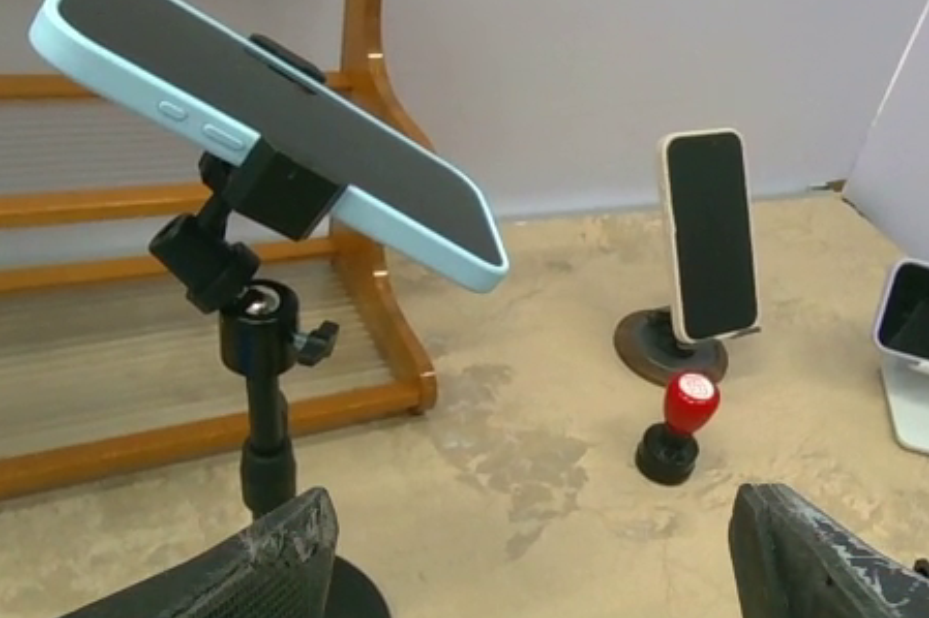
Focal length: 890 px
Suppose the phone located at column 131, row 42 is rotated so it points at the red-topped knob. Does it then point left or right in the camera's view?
Right.

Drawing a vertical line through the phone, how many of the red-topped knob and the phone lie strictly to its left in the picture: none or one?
None.

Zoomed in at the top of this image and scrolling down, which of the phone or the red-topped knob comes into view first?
The phone.

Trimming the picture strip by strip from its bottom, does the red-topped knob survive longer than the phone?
No.

